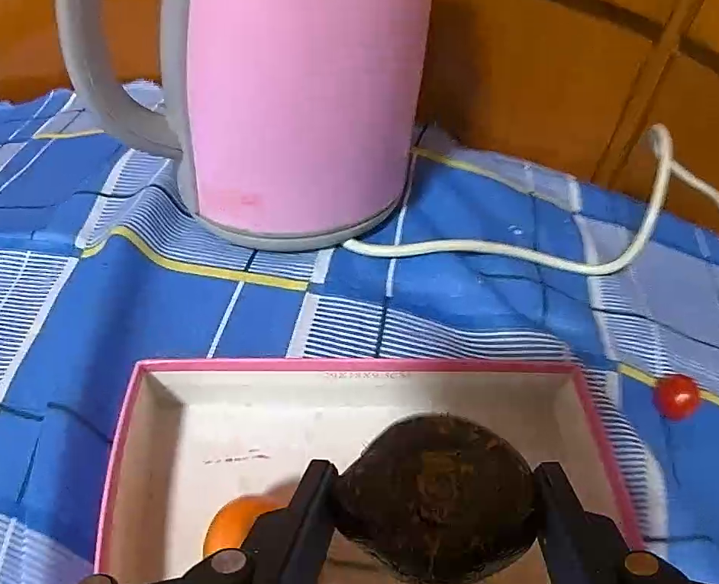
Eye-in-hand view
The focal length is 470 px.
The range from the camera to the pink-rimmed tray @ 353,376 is 18.2 cm.
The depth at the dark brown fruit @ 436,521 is 8.8 cm.
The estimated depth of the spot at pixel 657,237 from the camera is 33.4 cm.
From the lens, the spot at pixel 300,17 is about 17.7 cm away.
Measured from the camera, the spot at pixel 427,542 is 8.6 cm away.
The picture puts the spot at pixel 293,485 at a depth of 17.1 cm.
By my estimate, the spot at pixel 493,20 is 32.5 cm from the camera.
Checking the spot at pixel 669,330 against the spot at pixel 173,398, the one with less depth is the spot at pixel 173,398.
